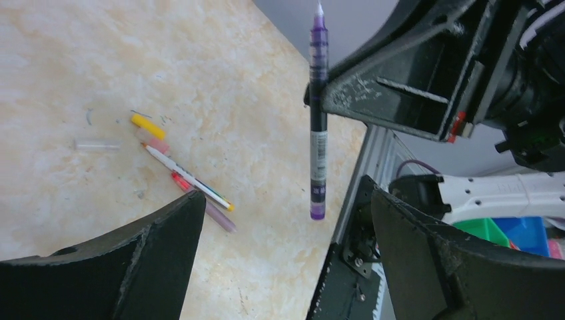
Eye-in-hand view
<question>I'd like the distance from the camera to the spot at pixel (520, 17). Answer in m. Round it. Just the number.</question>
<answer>0.16</answer>
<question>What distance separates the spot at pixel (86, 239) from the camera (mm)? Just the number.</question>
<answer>270</answer>
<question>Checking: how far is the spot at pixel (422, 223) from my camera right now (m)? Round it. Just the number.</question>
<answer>0.10</answer>
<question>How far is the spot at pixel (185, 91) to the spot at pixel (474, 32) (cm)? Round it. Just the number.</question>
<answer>35</answer>
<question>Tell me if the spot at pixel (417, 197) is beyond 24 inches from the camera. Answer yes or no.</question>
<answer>No</answer>
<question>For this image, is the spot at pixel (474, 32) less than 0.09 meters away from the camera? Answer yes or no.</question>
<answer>No</answer>
